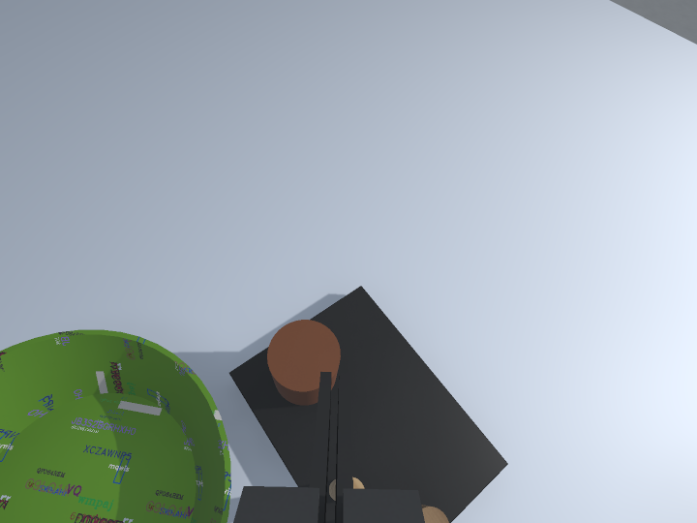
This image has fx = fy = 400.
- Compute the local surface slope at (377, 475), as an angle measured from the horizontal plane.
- 0 degrees.
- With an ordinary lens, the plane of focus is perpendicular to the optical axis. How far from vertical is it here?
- 61 degrees.
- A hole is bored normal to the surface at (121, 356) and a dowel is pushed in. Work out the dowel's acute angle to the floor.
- 29 degrees.
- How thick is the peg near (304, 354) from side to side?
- 3.1 cm.
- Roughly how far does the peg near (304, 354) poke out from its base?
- 3.3 cm.
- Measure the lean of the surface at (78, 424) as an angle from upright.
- 90 degrees.
